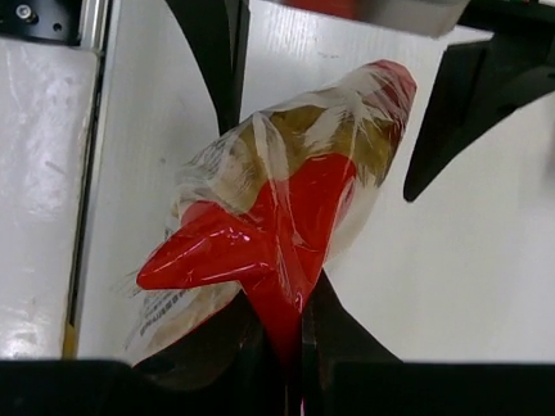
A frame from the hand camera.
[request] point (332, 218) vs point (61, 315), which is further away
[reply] point (61, 315)
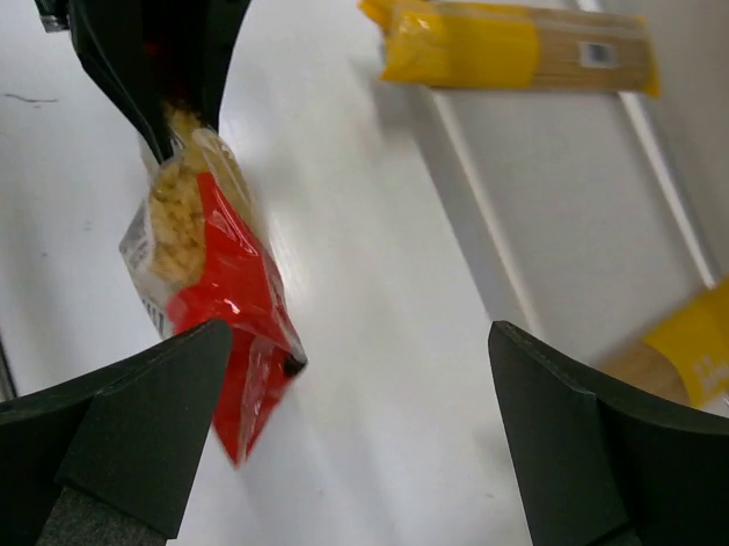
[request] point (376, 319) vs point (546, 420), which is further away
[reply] point (376, 319)
